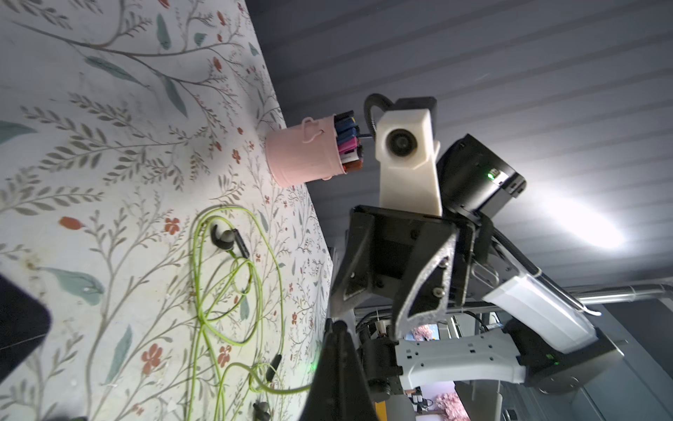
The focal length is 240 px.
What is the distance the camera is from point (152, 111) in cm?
19.4

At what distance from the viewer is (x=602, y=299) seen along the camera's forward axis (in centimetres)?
67.9

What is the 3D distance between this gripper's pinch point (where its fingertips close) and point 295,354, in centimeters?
31.9

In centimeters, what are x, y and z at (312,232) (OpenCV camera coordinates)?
(-5.3, 4.8, 54.2)

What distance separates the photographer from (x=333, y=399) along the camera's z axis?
6.4 cm

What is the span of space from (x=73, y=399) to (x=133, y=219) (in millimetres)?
96

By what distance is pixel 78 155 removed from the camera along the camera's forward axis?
14.1 cm

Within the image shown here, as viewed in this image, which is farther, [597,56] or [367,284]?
[597,56]

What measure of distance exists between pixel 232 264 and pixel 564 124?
2.199 ft

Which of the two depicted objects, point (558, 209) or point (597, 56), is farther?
point (558, 209)

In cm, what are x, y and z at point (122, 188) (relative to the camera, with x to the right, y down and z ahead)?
(-14.7, -1.4, 16.2)

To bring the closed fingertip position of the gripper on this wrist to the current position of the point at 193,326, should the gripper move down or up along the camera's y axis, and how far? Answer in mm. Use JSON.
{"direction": "down", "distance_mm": 41}

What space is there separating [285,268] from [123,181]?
24.8 cm

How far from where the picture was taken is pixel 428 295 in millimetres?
170

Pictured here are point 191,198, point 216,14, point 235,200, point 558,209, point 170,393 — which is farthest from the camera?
point 558,209

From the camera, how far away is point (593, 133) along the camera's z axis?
0.494 m

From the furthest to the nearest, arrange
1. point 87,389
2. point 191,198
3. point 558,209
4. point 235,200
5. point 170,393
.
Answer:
point 558,209, point 235,200, point 191,198, point 170,393, point 87,389

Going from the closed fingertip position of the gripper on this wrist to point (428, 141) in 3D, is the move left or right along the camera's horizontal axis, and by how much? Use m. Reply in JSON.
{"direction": "right", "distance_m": 0.059}

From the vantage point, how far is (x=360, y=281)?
185 millimetres

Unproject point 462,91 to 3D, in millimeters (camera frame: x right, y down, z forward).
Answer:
(258, -226, 479)

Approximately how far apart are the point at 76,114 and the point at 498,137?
64.1 centimetres

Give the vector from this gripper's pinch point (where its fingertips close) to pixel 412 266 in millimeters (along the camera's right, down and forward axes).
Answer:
(46, -19, 47)

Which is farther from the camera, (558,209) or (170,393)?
(558,209)

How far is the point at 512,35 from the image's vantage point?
429 millimetres

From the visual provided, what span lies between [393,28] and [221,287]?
0.495m

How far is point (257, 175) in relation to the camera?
34.0 centimetres

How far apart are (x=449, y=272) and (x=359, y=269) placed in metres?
0.065
